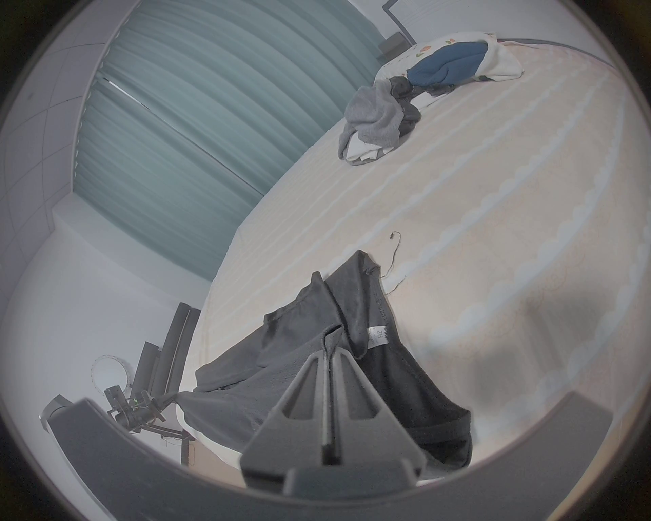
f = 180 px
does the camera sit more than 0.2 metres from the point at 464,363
No

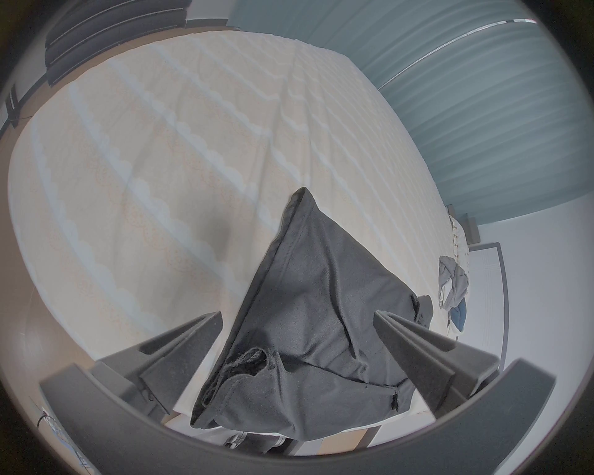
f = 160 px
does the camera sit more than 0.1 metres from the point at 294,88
Yes

